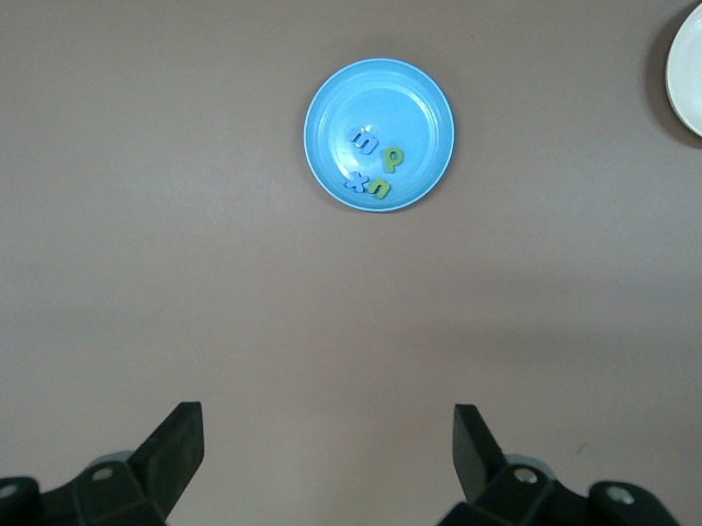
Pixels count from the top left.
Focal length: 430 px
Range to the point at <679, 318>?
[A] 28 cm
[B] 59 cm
B
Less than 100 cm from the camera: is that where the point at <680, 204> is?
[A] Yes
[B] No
A
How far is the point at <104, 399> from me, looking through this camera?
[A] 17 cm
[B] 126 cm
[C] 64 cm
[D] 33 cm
C
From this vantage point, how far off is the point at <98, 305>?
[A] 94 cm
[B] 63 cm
B
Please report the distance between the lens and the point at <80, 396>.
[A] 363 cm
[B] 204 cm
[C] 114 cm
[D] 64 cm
D
